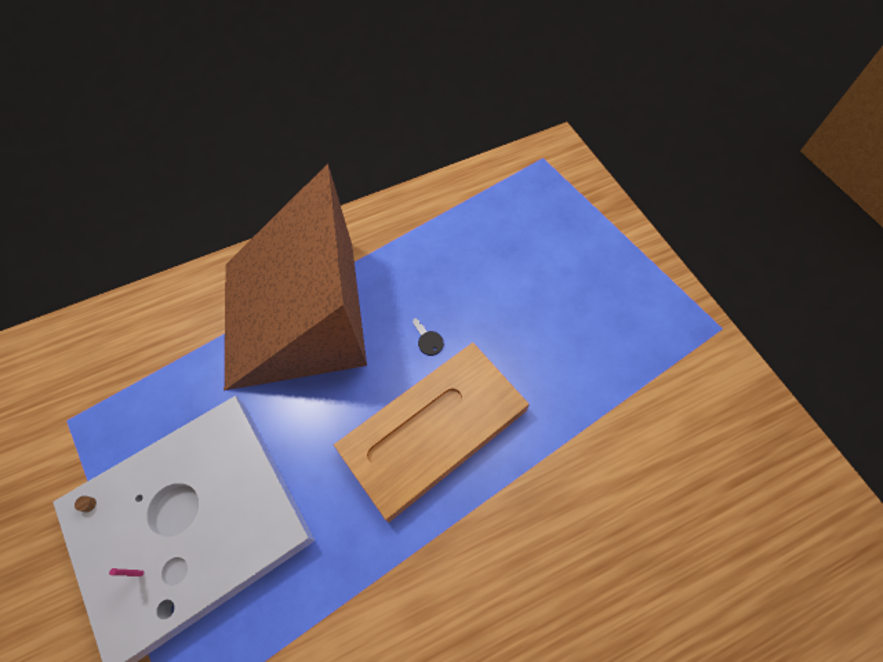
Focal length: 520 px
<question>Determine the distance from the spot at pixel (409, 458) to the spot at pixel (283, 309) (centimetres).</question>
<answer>18.2</answer>
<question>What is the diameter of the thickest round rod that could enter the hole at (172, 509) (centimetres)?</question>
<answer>4.5</answer>
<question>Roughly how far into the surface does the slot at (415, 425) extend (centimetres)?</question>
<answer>0.7</answer>
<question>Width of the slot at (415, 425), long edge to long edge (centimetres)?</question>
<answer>1.9</answer>
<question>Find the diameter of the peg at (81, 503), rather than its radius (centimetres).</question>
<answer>1.3</answer>
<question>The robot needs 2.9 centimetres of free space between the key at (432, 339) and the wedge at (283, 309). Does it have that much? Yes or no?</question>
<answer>Yes.</answer>
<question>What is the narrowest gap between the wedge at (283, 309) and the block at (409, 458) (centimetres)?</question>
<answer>5.5</answer>
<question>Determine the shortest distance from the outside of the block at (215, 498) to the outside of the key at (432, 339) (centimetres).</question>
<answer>17.9</answer>
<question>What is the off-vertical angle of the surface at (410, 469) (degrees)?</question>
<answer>90</answer>
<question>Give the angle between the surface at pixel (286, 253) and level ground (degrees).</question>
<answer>41</answer>
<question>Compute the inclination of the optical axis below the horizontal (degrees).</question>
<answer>63</answer>
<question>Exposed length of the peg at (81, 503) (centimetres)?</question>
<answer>1.0</answer>
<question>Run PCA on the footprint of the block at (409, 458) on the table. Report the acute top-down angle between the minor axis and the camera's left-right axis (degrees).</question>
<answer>55</answer>
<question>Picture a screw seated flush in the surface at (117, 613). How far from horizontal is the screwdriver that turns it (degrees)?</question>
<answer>90</answer>
